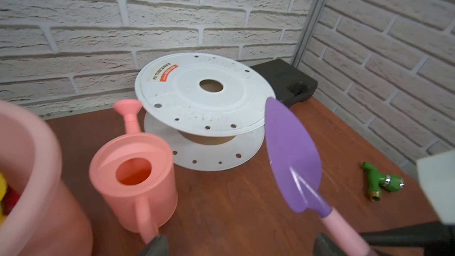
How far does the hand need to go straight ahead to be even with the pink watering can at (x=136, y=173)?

13.4 centimeters

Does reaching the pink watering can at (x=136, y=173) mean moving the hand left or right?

left

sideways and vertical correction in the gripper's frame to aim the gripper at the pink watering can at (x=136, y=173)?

left 14.1 centimeters, then down 5.9 centimeters

